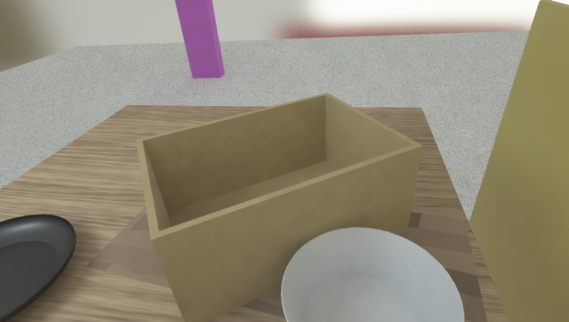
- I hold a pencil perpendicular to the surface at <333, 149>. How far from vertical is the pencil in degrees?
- 90 deg.
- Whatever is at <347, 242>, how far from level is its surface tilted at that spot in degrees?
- 77 deg.
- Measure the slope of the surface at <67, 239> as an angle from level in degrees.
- 28 deg.
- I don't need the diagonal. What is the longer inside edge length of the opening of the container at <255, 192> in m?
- 0.32 metres.
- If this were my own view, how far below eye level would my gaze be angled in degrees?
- 32 deg.
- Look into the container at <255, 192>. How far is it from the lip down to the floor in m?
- 0.14 metres.
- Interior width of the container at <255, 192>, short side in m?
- 0.22 metres.
